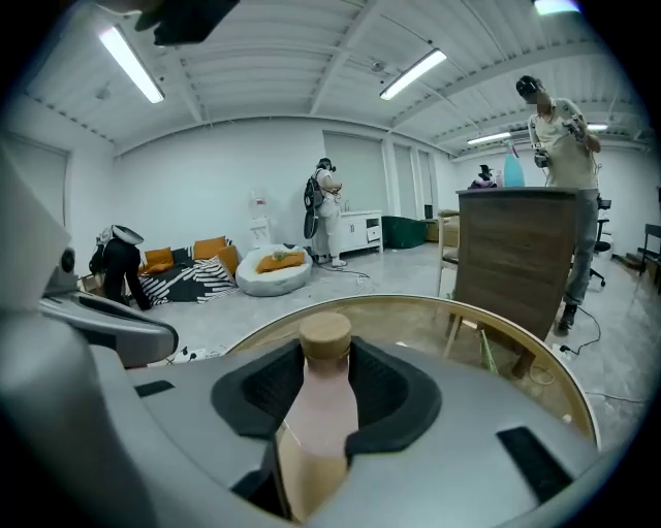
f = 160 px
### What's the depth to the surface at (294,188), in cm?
249.4 cm.

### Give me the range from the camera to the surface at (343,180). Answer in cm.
287.8 cm.

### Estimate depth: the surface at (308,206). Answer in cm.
220.3 cm.

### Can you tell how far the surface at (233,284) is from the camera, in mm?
1816 mm.

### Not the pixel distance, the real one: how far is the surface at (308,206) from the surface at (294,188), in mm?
604 mm.

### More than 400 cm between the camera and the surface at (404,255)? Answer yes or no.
No.

